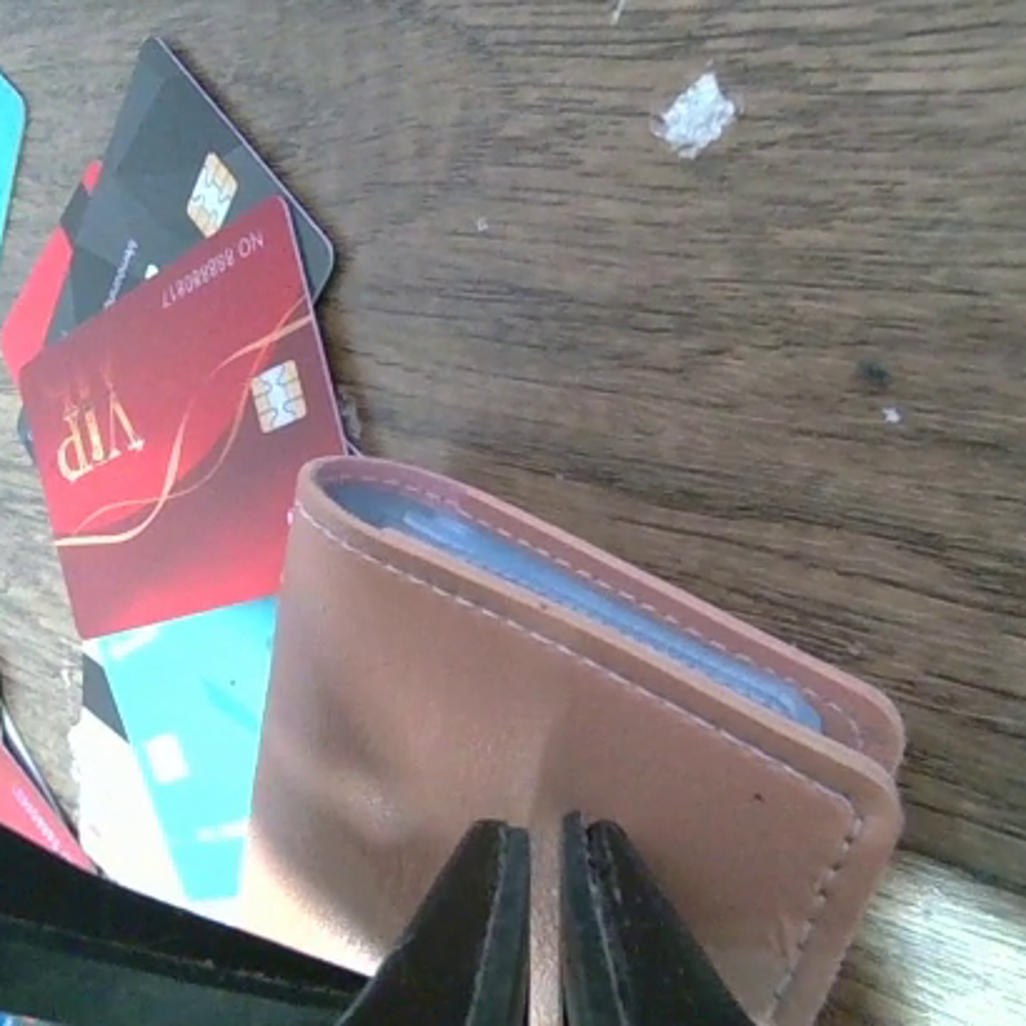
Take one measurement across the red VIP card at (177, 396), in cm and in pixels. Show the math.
True size ≈ 5.4 cm
Edges: (149, 280), (228, 604)
Size in the image = sqrt((228 - 149)^2 + (604 - 280)^2) = 333 px
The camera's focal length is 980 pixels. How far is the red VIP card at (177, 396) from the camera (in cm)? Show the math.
Distance = focal length * true size / size in the image = 980 * 5.4 / 333 = 15.9 cm
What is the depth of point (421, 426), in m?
0.129
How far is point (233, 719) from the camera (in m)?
0.163
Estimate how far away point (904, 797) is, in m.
0.096
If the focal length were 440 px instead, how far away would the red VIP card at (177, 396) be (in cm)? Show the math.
Distance = focal length * true size / size in the image = 440 * 5.4 / 333 = 7.1 cm
